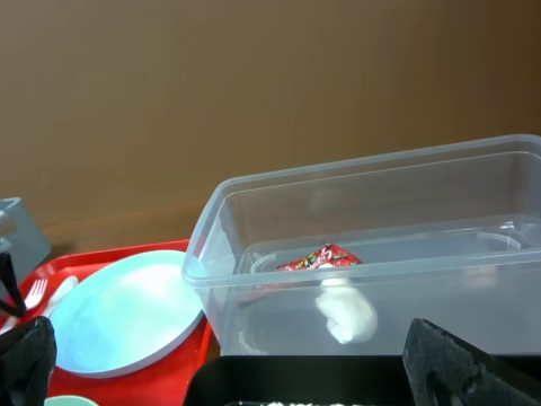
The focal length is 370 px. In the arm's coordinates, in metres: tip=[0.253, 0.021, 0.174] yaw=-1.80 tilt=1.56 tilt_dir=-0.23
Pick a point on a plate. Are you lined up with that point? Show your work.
Plate: pixel (126, 316)
Spot straight below the gripper: below the picture
Gap right in the picture: about -0.158 m
Gap up in the picture: about 0.233 m
Picture right, in the arm's axes = (cos(yaw), sin(yaw)) = (cos(-1.80), sin(-1.80)) = (-0.227, -0.974)
Picture up, in the arm's axes = (-sin(yaw), cos(yaw)) = (0.974, -0.227)
Move = gap right * picture right + gap up * picture up = -0.158 * (-0.227, -0.974) + 0.233 * (0.974, -0.227) = (0.263, 0.101) m
Target = tip + move = (0.253, 0.021) + (0.263, 0.101) = (0.516, 0.122) m
Distance to move = sqrt(0.263^2 + 0.101^2) = 0.282 m
Lined up (within 0.02 m)? 0.282 >= 0.02, so no
